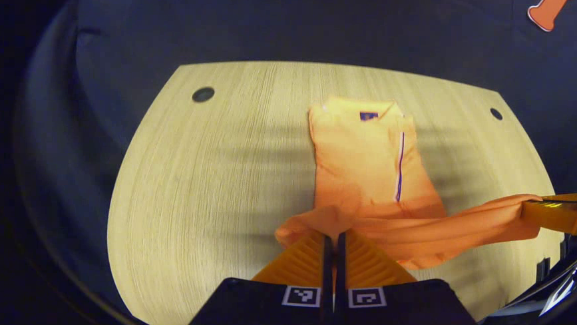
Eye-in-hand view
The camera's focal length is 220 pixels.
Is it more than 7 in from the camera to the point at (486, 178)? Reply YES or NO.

YES

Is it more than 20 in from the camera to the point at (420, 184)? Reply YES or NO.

NO

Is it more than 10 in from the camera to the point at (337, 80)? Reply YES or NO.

YES

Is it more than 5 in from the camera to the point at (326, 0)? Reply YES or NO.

YES

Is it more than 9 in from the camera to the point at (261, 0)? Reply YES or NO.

YES

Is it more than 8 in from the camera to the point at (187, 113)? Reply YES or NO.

YES

